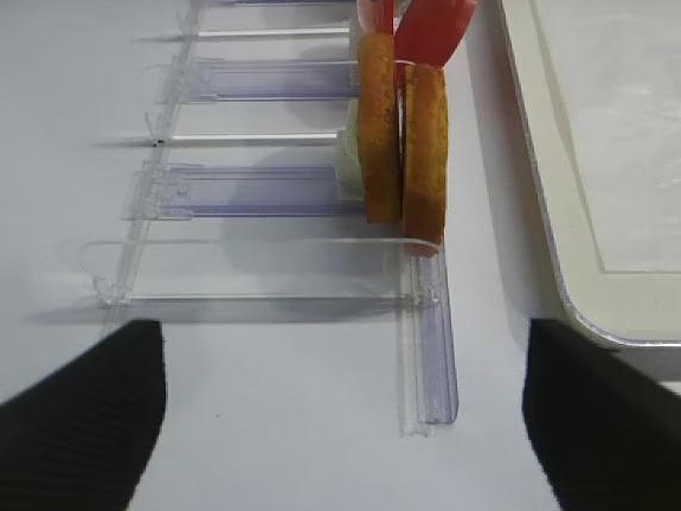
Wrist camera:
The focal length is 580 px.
How much distance lies between the bun halves at (424, 140) and the spot at (416, 102), point to point (centimeters)? Around 1.9 centimetres.
The spot at (194, 320) is it farther from camera than the bun halves at (424, 140)? yes
Depth to the spot at (535, 184), please. (Unit: centimeters) It's 34.0 centimetres away.
How far from the camera would you say the spot at (295, 214) is (centimeters)? 34.6 centimetres.
